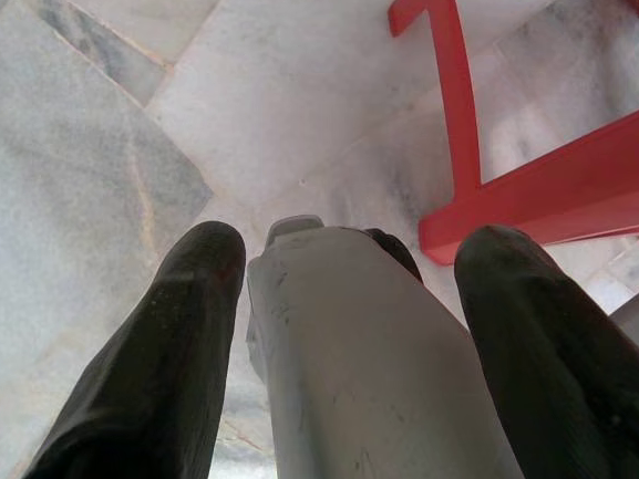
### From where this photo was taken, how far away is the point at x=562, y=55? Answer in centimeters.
It's roughly 56.9 cm from the lens.

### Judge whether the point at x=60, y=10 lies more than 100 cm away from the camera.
no

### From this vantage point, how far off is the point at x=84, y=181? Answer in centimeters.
Somewhere near 51.1 cm.

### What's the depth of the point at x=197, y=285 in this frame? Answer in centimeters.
Depth: 7.2 cm.

